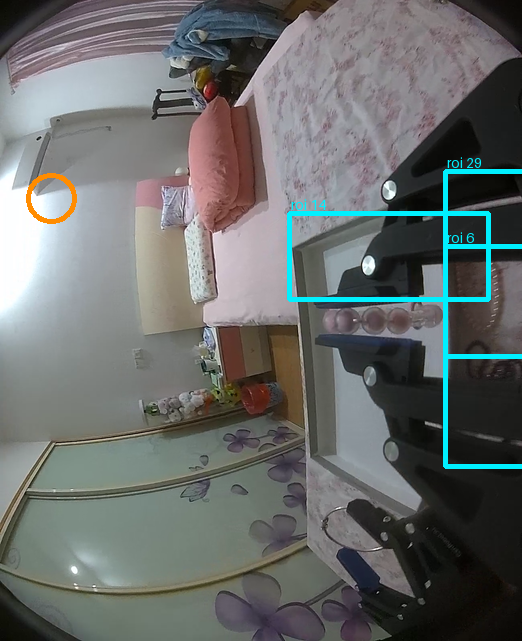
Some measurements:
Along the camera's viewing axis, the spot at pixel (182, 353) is 2.13 metres out.
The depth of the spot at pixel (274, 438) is 1.74 metres.
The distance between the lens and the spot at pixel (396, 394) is 0.06 metres.
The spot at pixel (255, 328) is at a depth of 2.05 metres.
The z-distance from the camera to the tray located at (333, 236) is 0.27 metres.
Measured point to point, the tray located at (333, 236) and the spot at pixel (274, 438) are 1.77 metres apart.
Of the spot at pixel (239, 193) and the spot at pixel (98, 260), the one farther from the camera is the spot at pixel (98, 260).
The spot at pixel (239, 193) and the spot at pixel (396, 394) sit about 1.18 metres from each other.
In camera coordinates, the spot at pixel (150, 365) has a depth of 2.01 metres.
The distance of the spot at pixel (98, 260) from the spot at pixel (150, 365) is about 1.08 metres.
